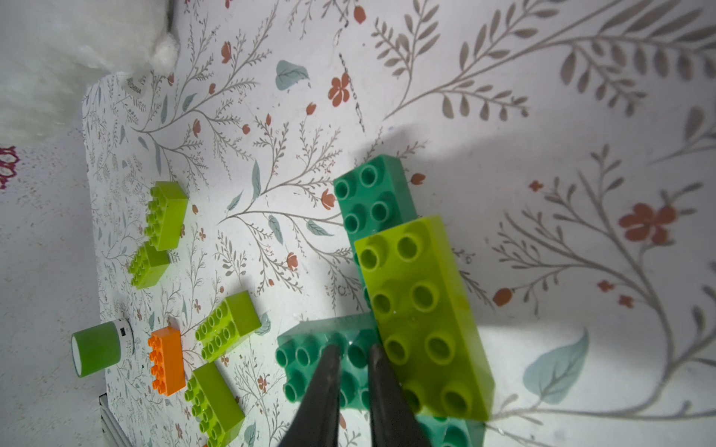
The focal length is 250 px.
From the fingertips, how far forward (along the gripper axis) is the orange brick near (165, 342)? The orange brick near (165, 342): 0.133 metres.
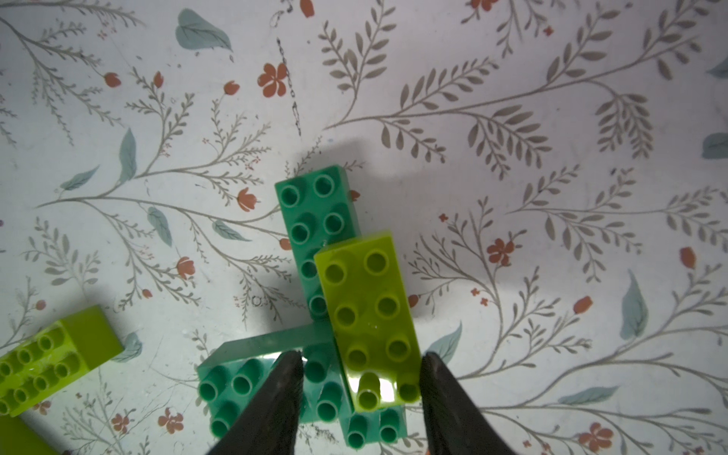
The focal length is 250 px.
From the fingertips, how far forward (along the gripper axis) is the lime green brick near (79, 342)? The lime green brick near (79, 342): 0.035 metres.
